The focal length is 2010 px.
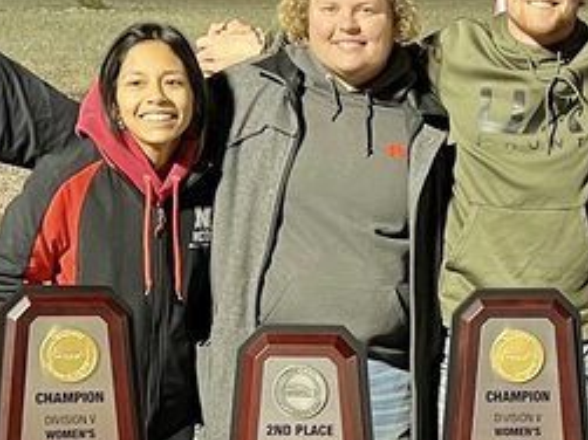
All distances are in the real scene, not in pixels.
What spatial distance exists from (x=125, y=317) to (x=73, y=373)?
9 cm

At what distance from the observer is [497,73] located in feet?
10.5

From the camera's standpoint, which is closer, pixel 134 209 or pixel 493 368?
pixel 493 368

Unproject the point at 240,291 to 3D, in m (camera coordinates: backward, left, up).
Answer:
(-3.11, 0.08, -0.11)

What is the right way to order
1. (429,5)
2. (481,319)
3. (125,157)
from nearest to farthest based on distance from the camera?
1. (481,319)
2. (125,157)
3. (429,5)

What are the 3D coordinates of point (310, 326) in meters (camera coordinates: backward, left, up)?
(-2.45, -0.02, -0.13)

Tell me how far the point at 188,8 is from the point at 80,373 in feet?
90.7

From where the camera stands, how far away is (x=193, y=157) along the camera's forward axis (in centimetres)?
308

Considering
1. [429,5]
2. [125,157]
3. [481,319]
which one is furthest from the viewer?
[429,5]

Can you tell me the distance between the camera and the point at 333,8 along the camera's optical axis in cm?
309

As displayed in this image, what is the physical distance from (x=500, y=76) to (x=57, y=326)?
1056mm

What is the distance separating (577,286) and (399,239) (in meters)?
0.30

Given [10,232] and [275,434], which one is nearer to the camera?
[275,434]

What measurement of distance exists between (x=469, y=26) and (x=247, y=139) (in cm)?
44

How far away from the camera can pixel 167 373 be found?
122 inches

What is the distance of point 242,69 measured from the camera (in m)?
3.23

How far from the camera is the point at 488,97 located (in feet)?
10.5

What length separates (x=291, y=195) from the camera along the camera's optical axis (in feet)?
10.3

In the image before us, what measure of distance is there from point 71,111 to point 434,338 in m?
0.73

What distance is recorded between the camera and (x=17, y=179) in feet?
50.5

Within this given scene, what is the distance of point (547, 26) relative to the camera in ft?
10.4

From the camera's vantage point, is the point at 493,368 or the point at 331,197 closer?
the point at 493,368

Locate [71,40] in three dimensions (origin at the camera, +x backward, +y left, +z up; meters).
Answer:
(-25.28, 2.76, 2.23)
